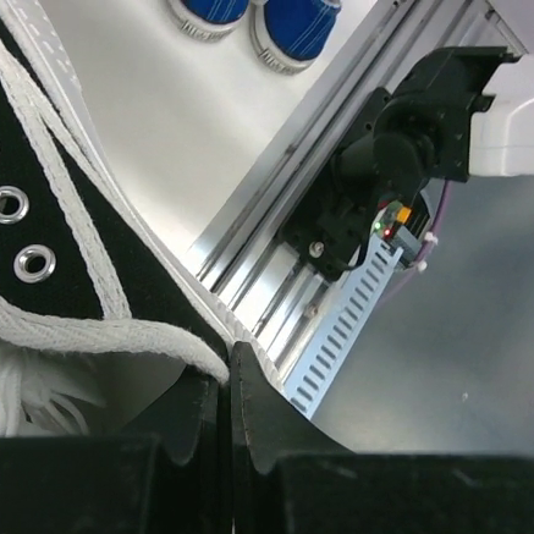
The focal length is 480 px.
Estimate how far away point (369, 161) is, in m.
0.381
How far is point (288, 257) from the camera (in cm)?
41.4
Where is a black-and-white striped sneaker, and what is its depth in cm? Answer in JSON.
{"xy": [25, 293], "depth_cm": 10.2}
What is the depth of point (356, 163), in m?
0.395
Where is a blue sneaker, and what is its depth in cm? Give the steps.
Position in the image: (291, 29)
Endpoints: (252, 37), (326, 37)
Size in the image = 326 - 252 = 74 px
Real size: about 6.4 cm
Depth = focal length * real size / size in the image = 480 * 6.4 / 74 = 41.5 cm
